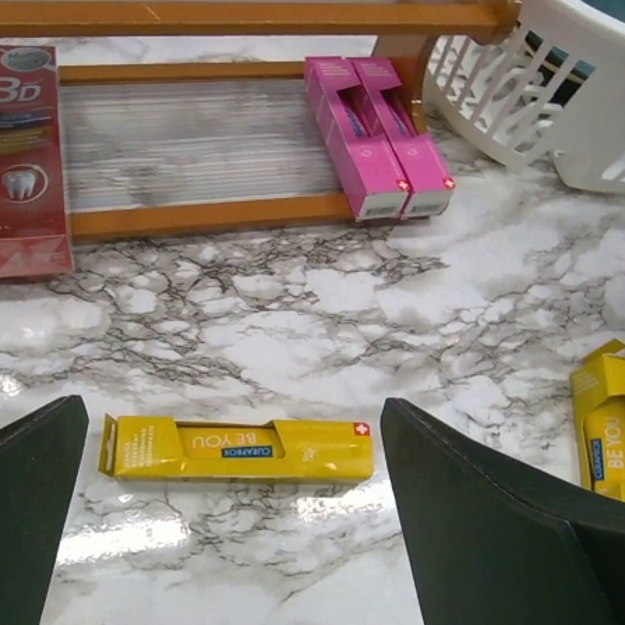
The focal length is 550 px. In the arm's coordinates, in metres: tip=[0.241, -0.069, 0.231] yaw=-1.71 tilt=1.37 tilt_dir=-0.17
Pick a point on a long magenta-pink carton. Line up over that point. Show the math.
Long magenta-pink carton: at (366, 166)
Going straight down, the gripper lands at: (197, 537)
Gap right in the image ≈ 0.115 m
Gap up in the image ≈ 0.266 m
Image right, in the arm's axes = (cos(yaw), sin(yaw)) = (cos(-1.71), sin(-1.71)) = (-0.139, -0.990)
Image up, in the arm's axes = (-sin(yaw), cos(yaw)) = (0.990, -0.139)
Move = gap right × image right + gap up × image up = 0.115 × (-0.139, -0.990) + 0.266 × (0.990, -0.139) = (0.247, -0.151) m
Target = tip + move = (0.241, -0.069) + (0.247, -0.151) = (0.488, -0.220) m
Distance to move = √(0.247² + (-0.151)²) = 0.289 m
Lined up before moving (within 0.02 m)? 0.289 ≥ 0.02, so no
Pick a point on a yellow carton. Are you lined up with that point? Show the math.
Yellow carton: at (620, 466)
Going straight down, the gripper lands at: (197, 537)
Gap right in the image ≈ 0.283 m
Gap up in the image ≈ 0.046 m
Image right, in the arm's axes = (cos(yaw), sin(yaw)) = (cos(-1.71), sin(-1.71)) = (-0.139, -0.990)
Image up, in the arm's axes = (-sin(yaw), cos(yaw)) = (0.990, -0.139)
Move = gap right × image right + gap up × image up = 0.283 × (-0.139, -0.990) + 0.046 × (0.990, -0.139) = (0.006, -0.287) m
Target = tip + move = (0.241, -0.069) + (0.006, -0.287) = (0.247, -0.356) m
Distance to move = √(0.006² + (-0.287)²) = 0.287 m
Lined up (within 0.02 m)? 0.287 ≥ 0.02, so no
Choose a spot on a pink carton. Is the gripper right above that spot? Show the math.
Pink carton: at (416, 149)
Going straight down, the gripper lands at: (197, 537)
Gap right in the image ≈ 0.160 m
Gap up in the image ≈ 0.289 m
Image right, in the arm's axes = (cos(yaw), sin(yaw)) = (cos(-1.71), sin(-1.71)) = (-0.139, -0.990)
Image up, in the arm's axes = (-sin(yaw), cos(yaw)) = (0.990, -0.139)
Move = gap right × image right + gap up × image up = 0.160 × (-0.139, -0.990) + 0.289 × (0.990, -0.139) = (0.264, -0.199) m
Target = tip + move = (0.241, -0.069) + (0.264, -0.199) = (0.505, -0.268) m
Distance to move = √(0.264² + (-0.199)²) = 0.331 m
Lined up (within 0.02 m)? 0.331 ≥ 0.02, so no
